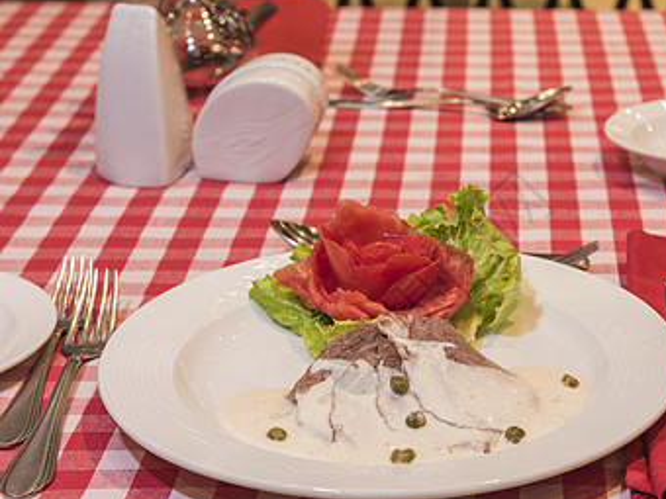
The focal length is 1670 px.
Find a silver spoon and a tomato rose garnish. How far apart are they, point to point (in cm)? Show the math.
Silver spoon: at (494, 110), depth ≈ 131.1 cm
Tomato rose garnish: at (379, 269), depth ≈ 88.6 cm
Gap in the image plane ≈ 14.9 cm
Depth gap = 131.1 − 88.6 = 42.5 cm
Total distance = √(gap in the image plane² + depth gap²) = √(14.9² + 42.5²) = 45.0 cm
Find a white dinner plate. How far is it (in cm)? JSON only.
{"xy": [259, 353], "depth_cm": 90.1}
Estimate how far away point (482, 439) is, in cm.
79.8
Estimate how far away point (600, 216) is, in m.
1.11
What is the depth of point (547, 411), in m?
0.83
